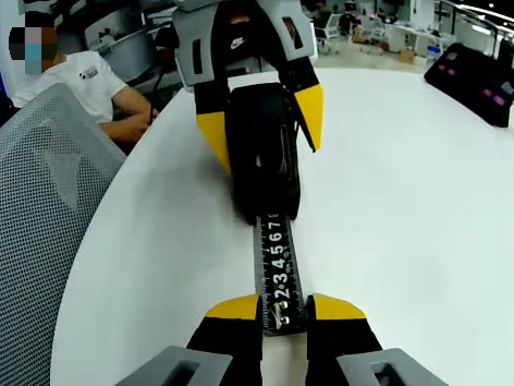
To grasp the black numbered blade, the gripper must open about 2.4 cm.
